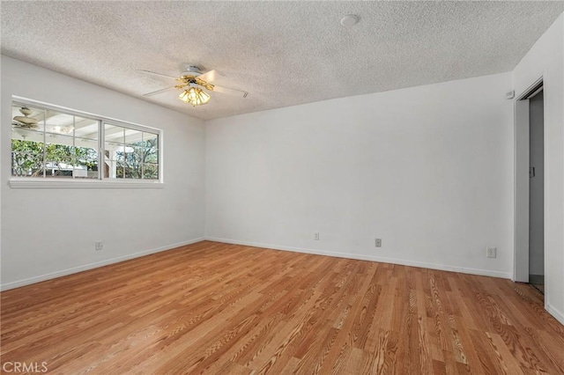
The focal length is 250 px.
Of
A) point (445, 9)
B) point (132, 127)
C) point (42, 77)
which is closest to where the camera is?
point (445, 9)

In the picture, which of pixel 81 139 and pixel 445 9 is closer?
pixel 445 9

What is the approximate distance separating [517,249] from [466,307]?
4.32 ft

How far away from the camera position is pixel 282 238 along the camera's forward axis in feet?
14.7

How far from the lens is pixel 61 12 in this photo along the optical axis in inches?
80.6

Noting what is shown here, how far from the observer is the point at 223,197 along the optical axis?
5145 millimetres

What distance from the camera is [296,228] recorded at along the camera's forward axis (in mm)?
4379

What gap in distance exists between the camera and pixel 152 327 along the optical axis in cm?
197

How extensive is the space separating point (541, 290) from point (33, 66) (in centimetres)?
621

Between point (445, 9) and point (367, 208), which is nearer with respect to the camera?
point (445, 9)

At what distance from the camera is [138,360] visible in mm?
1586

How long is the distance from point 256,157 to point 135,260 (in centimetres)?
265

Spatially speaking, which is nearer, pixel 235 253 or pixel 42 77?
pixel 42 77

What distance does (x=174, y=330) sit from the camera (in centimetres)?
193

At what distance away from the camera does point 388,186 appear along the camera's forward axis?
12.1 ft

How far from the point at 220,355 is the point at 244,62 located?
283 cm

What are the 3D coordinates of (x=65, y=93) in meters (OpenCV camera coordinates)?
(-2.78, -1.21, 3.17)

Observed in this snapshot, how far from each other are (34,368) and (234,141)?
409cm

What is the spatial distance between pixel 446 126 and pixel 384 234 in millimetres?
1729

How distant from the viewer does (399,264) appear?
3.58m

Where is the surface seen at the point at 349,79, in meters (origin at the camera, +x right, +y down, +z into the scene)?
(0.91, -1.46, 3.35)

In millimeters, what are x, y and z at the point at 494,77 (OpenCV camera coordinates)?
(2714, -1399, 3150)

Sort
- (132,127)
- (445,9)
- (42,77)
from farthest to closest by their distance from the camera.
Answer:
(132,127)
(42,77)
(445,9)
